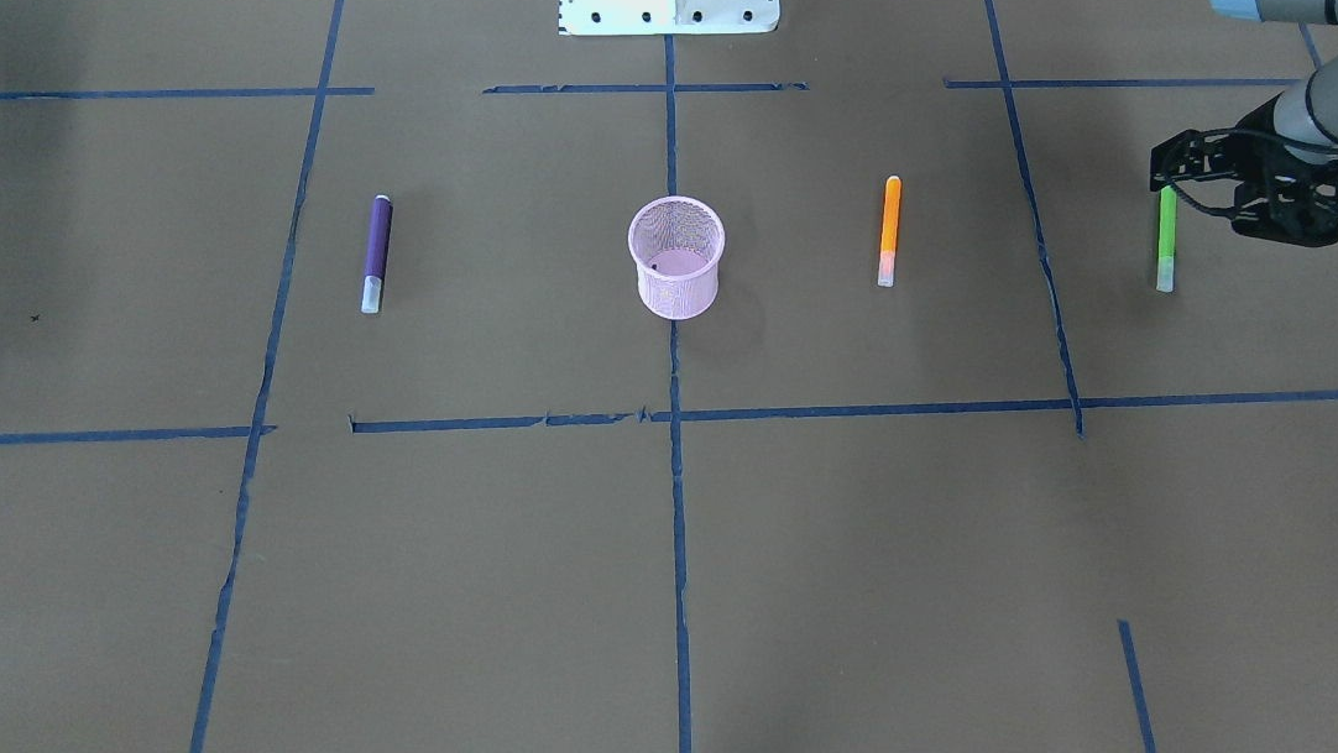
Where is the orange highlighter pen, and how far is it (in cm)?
(890, 231), 92.1 cm
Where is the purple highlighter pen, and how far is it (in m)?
(381, 218), 0.900 m
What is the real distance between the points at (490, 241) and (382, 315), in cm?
13.1
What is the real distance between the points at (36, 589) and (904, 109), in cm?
97.8
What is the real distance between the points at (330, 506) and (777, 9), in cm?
74.0
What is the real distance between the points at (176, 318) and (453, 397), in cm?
29.2
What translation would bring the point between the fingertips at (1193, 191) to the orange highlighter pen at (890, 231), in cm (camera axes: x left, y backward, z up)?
31.4, -2.3, -4.1
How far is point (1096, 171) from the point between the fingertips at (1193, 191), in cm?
10.9
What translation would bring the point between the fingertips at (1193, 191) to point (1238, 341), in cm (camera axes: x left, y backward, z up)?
-4.3, 0.6, -15.8
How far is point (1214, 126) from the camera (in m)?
1.01
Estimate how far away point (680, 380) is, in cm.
84.8
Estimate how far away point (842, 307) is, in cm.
89.2
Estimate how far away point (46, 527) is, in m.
0.77
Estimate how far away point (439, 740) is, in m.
0.71
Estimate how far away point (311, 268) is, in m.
0.88
